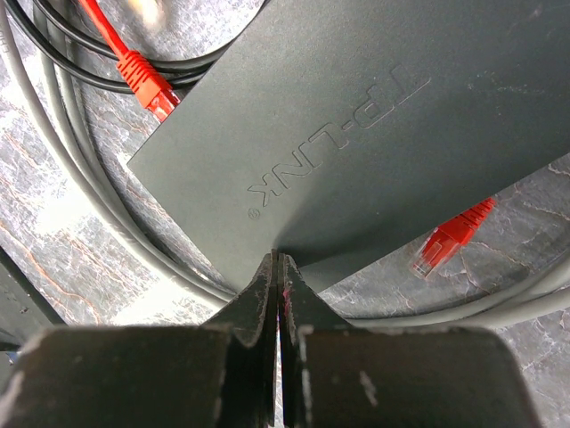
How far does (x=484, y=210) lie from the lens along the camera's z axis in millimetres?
141

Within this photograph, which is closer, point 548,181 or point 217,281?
point 548,181

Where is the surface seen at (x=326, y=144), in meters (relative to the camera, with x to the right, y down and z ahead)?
(0.016, -0.026, 0.129)

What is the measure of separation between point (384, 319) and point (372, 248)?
5.9cm

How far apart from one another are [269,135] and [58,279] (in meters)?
0.194

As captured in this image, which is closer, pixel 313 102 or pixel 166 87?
pixel 313 102

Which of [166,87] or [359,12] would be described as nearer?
[359,12]

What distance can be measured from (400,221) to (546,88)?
2.38 inches

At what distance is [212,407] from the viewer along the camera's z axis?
1.22 inches

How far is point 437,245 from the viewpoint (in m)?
0.150

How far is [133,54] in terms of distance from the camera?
14.9cm

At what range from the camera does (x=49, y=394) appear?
0.031 metres

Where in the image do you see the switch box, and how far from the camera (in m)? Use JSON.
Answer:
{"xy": [374, 116], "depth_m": 0.121}

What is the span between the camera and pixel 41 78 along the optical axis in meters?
0.172

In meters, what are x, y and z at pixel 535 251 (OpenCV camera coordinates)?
(0.110, 0.016, 0.150)

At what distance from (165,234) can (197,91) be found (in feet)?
0.302

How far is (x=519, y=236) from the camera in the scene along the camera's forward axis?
150mm

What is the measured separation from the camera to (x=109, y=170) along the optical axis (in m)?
0.192
